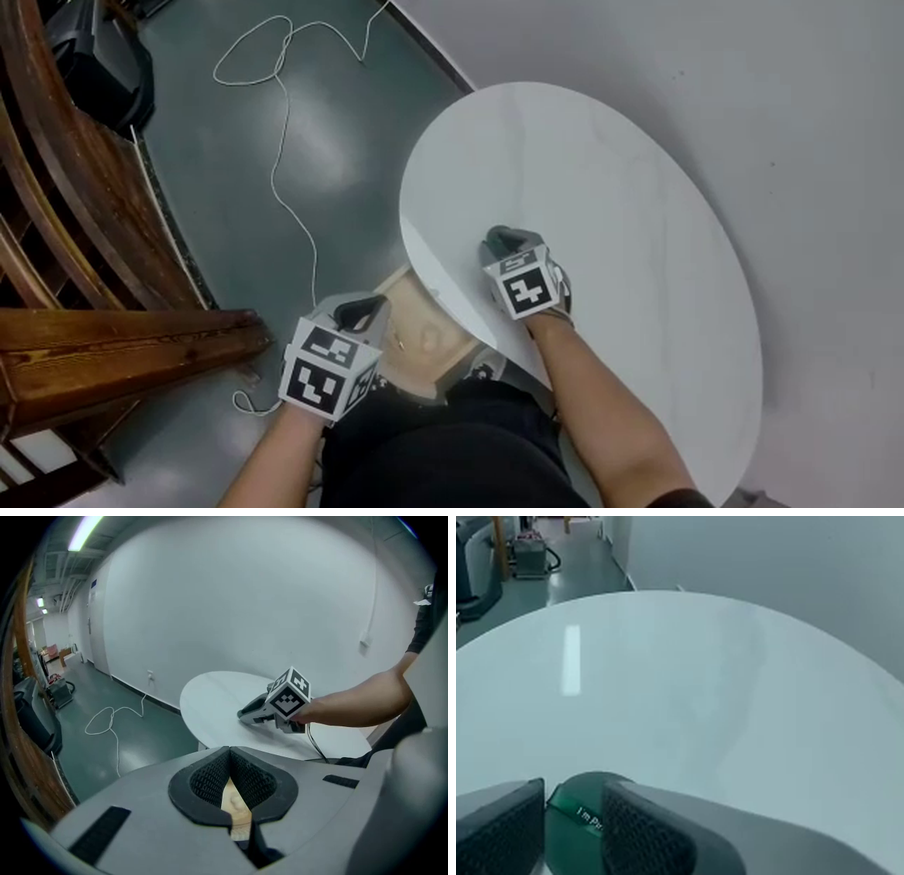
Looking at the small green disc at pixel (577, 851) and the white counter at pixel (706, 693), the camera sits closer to the small green disc.
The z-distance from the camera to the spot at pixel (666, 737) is 159 mm.
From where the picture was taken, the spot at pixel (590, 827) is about 107 mm away.
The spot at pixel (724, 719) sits 185 mm from the camera.
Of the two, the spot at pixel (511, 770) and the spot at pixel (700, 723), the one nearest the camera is the spot at pixel (511, 770).
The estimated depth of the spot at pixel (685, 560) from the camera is 1110 mm.
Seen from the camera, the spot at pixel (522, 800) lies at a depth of 80 mm.
